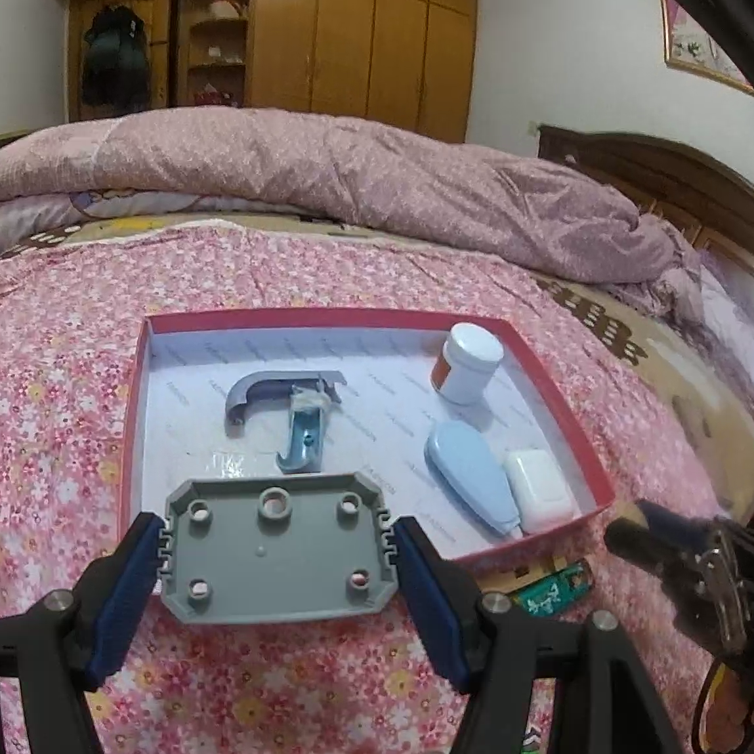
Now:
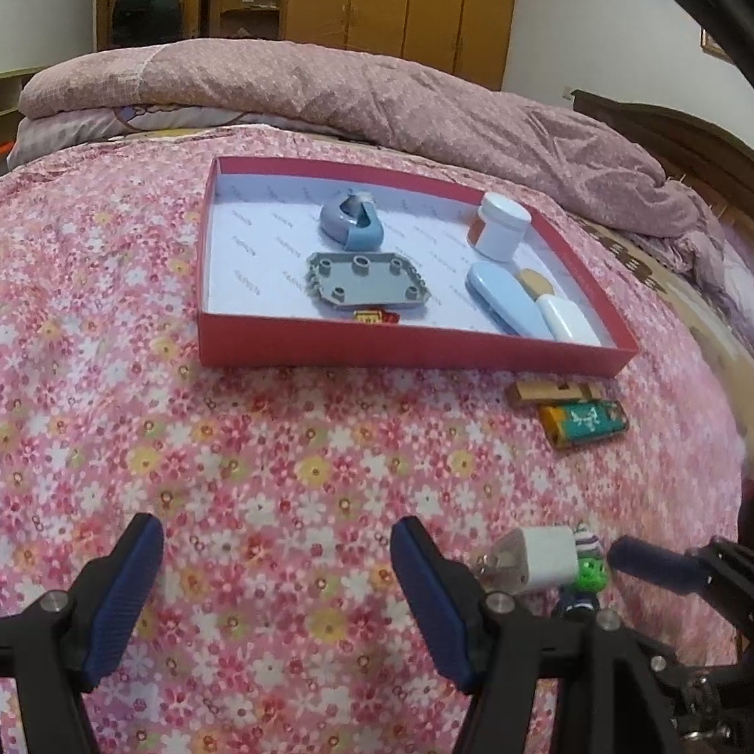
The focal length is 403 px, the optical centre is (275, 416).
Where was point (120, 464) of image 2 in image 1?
hidden
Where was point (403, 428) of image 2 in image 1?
[339, 661]
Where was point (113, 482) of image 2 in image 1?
hidden
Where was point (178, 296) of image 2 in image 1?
[113, 512]
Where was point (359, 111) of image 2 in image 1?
[320, 188]
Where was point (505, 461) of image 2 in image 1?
hidden
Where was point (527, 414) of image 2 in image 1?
hidden
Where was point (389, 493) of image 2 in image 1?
[322, 726]
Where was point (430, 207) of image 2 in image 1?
[390, 342]
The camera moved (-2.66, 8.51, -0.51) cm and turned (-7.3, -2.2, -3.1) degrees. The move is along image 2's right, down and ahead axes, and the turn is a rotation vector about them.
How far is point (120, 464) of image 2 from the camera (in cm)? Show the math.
Same point in image 1: hidden, so can't triangulate
Depth ≈ 14.9 cm
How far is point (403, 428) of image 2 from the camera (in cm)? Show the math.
Same point in image 1: (339, 661)
Lens distortion: too large to triangulate
Depth ≈ 17.2 cm
